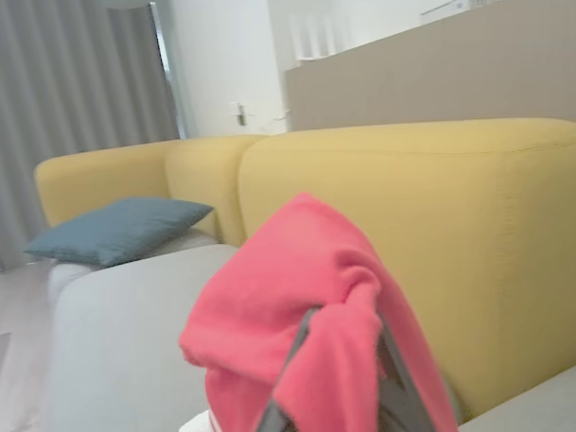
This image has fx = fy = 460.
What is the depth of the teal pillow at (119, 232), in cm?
153.0
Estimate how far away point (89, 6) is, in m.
2.995
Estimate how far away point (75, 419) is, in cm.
67.1
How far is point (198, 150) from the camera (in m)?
1.940
